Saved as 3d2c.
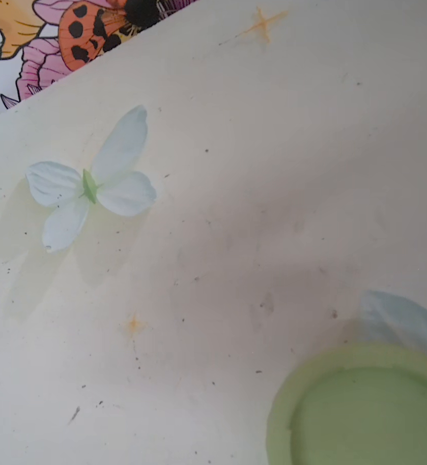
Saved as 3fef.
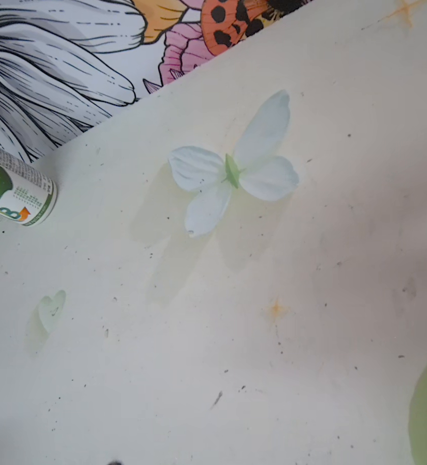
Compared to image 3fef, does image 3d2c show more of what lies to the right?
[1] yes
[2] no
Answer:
1
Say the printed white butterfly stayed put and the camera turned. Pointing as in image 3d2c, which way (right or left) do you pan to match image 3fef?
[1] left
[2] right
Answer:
1
